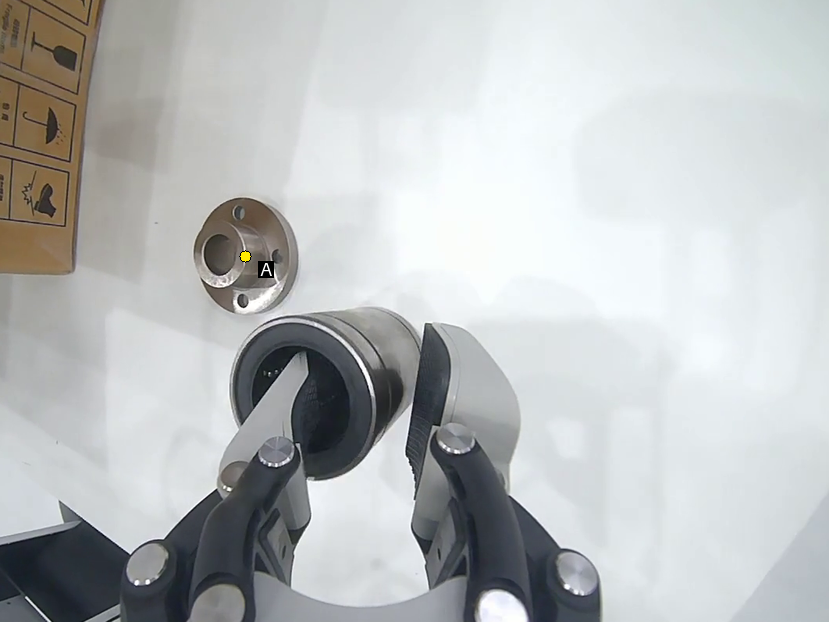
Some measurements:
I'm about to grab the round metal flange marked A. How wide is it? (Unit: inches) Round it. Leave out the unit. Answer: 2
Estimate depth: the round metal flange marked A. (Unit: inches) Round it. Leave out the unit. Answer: 7
